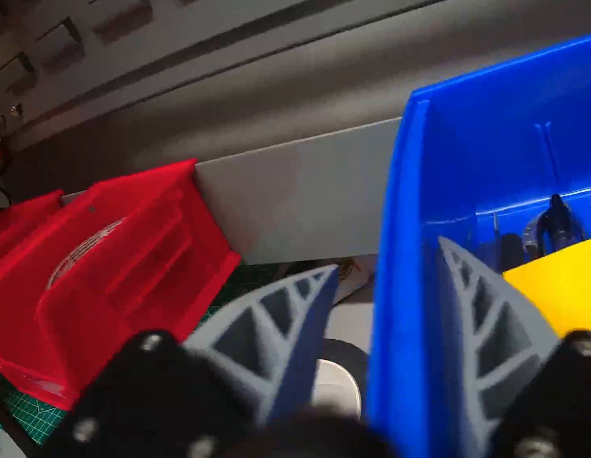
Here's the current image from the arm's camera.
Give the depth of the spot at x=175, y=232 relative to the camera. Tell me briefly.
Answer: Estimated at 9.4 inches.
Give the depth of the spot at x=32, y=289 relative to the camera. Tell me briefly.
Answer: Estimated at 9.8 inches.
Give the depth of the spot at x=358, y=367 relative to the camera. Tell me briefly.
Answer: Estimated at 9.5 inches.
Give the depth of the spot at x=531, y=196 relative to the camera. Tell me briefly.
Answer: Estimated at 6.9 inches.
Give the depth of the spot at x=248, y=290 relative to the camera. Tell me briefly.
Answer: Estimated at 15.5 inches.
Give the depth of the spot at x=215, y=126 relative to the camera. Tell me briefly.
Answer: Estimated at 14.4 inches.
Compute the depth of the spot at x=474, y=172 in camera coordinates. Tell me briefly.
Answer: Depth: 7.0 inches.
